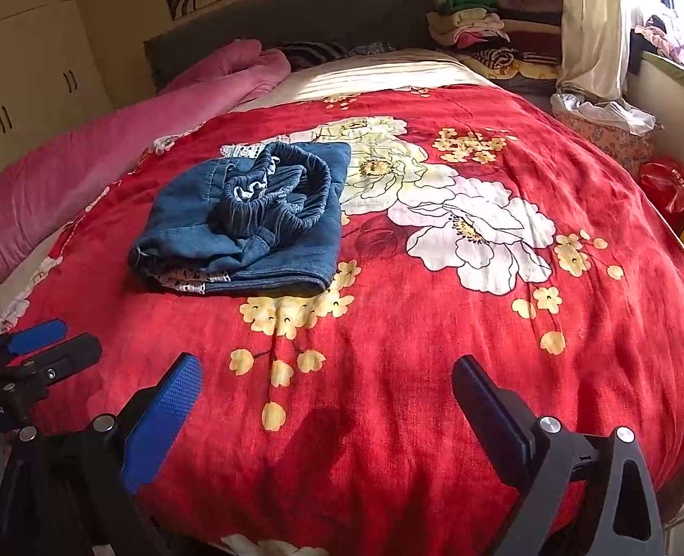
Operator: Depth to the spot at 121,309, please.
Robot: approx. 24.8 centimeters
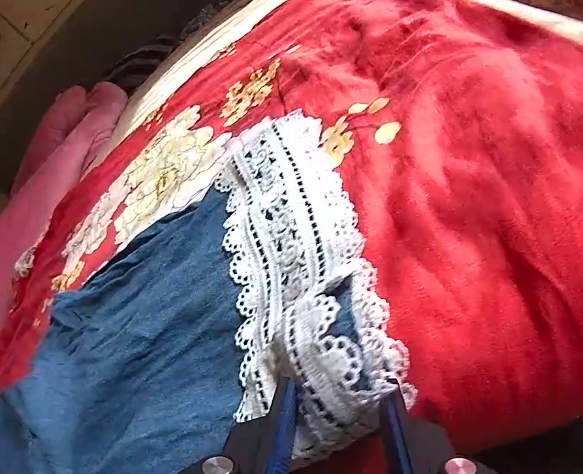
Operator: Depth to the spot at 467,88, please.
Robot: approx. 20.2 centimeters
